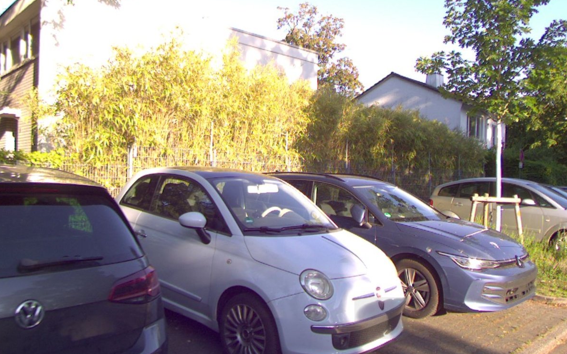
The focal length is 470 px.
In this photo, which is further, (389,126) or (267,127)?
(389,126)

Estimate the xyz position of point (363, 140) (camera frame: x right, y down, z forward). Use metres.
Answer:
(2.33, -1.03, 14.43)

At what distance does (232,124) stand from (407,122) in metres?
6.61

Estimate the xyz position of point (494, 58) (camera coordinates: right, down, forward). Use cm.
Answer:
(371, -202, 881)

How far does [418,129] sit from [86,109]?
10916 mm

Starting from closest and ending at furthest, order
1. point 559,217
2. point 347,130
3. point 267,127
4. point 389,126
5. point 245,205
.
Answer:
point 245,205 → point 559,217 → point 267,127 → point 347,130 → point 389,126

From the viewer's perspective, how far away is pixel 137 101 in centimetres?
897

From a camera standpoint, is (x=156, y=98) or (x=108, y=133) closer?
(x=108, y=133)

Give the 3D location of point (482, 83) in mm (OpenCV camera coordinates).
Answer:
(3569, -1624, 8960)

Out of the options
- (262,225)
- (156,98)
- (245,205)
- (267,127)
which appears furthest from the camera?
(267,127)

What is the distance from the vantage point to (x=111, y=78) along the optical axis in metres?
8.80

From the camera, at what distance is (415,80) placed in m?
31.2

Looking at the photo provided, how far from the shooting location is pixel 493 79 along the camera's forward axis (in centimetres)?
875

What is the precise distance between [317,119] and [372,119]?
2.34 metres

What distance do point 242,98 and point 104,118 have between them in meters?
3.31

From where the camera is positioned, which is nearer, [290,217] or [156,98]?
[290,217]

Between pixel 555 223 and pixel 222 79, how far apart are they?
7.32m

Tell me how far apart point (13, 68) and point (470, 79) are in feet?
43.3

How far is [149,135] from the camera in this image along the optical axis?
9533 mm

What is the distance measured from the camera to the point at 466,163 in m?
20.0

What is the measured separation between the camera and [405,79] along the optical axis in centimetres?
3163

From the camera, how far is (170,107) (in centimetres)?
947

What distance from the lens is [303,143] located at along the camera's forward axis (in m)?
12.6
